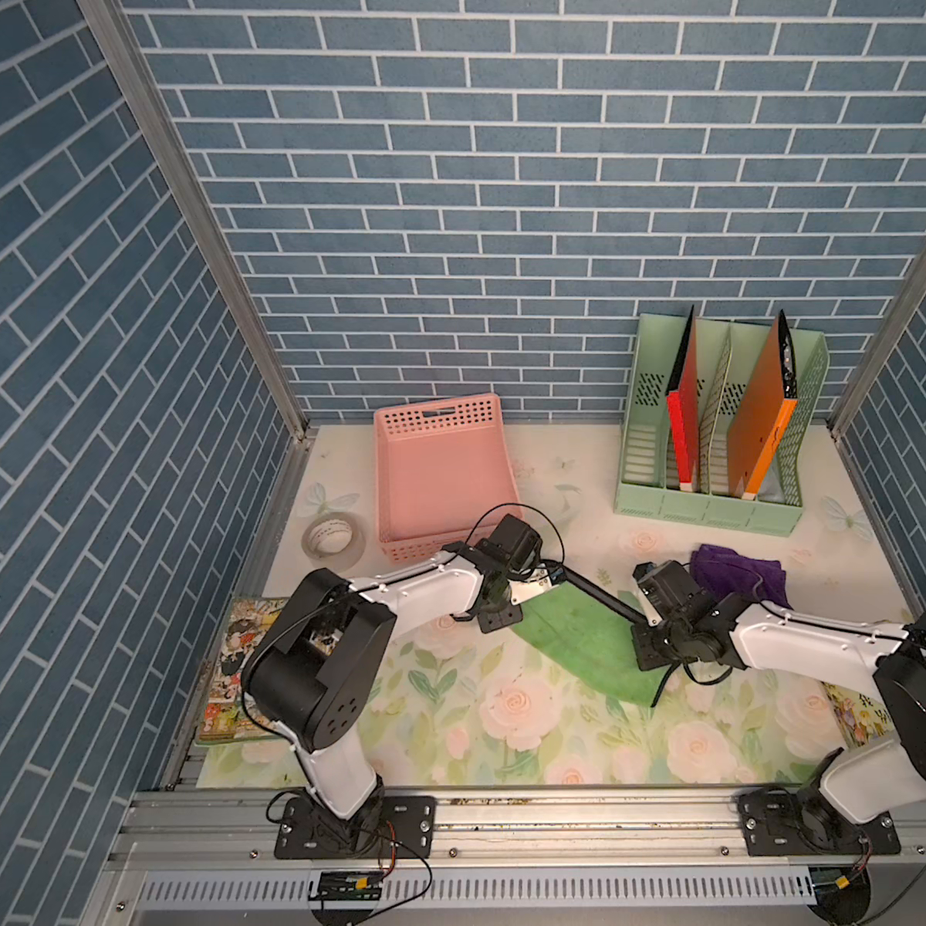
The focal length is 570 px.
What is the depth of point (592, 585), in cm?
98.4
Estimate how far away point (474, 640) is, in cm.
93.1
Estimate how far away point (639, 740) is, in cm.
82.7
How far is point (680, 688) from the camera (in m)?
0.874
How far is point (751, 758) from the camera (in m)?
0.811
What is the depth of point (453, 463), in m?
1.141
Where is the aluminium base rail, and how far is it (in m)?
(598, 856), 0.736 m
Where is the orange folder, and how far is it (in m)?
(763, 420), 0.864 m
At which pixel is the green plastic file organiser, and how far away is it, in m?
(723, 413), 1.179 m
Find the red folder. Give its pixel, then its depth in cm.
(684, 382), 87.4 cm
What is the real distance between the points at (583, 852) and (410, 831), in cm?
22.9
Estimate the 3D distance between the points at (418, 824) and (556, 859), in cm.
18.6
